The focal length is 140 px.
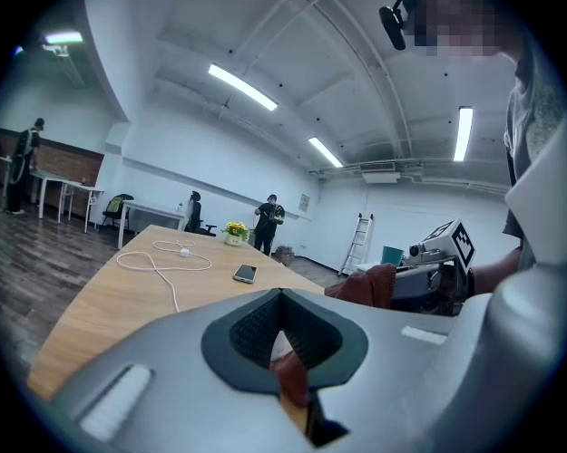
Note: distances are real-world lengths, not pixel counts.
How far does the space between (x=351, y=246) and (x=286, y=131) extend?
3545 millimetres

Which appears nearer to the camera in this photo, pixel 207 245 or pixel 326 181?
pixel 207 245

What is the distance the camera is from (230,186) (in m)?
3.06

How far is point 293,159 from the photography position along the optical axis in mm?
4032

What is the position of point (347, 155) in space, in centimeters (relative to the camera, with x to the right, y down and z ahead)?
(184.7, -205.2, 348.9)

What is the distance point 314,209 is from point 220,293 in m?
4.91

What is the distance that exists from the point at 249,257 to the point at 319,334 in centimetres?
78.7

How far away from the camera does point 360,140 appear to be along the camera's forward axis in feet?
8.98

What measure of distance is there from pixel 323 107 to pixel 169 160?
10.801ft

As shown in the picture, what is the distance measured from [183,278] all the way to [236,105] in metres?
3.47

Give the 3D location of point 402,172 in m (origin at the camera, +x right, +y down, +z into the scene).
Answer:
(2.863, -1.276, 2.561)

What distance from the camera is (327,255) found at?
420.8cm

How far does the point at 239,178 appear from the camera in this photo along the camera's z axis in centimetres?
314.9

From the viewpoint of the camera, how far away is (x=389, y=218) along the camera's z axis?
310.4 cm

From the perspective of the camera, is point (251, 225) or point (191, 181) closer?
point (191, 181)

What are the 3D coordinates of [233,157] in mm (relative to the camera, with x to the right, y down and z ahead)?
(-1188, -1659, 2937)

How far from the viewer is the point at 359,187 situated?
3.90m

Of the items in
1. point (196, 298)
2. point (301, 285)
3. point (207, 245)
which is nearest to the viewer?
point (196, 298)

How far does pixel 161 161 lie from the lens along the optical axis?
2010 millimetres

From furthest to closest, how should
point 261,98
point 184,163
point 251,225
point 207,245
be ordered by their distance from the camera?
1. point 251,225
2. point 184,163
3. point 261,98
4. point 207,245

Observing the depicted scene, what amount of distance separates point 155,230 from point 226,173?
8.594 feet

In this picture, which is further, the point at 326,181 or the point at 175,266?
the point at 326,181

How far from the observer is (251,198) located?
136.16 inches
